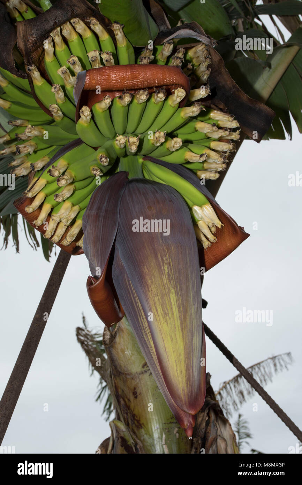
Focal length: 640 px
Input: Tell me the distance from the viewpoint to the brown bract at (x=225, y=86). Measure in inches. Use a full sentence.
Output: From the viewpoint of this photo, the brown bract at (x=225, y=86) is 34.4 inches away.
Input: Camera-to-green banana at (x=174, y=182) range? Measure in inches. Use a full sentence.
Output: Looking through the camera, the green banana at (x=174, y=182) is about 32.7 inches away.
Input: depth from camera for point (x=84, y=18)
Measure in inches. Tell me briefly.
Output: Along the camera's viewing axis, point (x=84, y=18) is 32.7 inches out.
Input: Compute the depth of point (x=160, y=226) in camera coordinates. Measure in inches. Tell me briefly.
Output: The range from the camera to point (x=160, y=226) is 29.3 inches.
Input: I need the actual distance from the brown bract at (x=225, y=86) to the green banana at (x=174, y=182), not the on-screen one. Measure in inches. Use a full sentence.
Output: The real-world distance between the brown bract at (x=225, y=86) and the green banana at (x=174, y=182) is approximately 6.3 inches.
